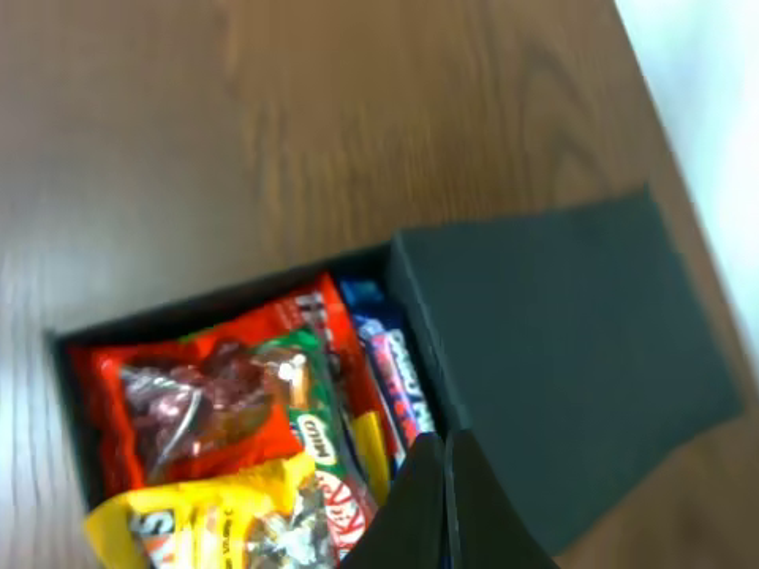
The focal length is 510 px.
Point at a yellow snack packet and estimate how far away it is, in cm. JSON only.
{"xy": [242, 520], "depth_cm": 26.0}
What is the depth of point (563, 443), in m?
0.33
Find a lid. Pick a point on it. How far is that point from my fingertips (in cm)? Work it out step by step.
Where the fingertips would meet: pixel (435, 470), depth: about 9.5 cm
Lid: pixel (576, 365), depth: about 36.5 cm
Forward = object depth - fingertip depth = 36.5 - 9.5 = 27.0 cm
Right of the fingertips: about 10.0 cm
Down from the fingertips: about 2.5 cm
Total distance = sqrt(forward^2 + right^2 + down^2) = sqrt(27.0^2 + 10.0^2 + 2.5^2) = 28.9 cm
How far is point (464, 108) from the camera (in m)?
0.42
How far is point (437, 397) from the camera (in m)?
0.29
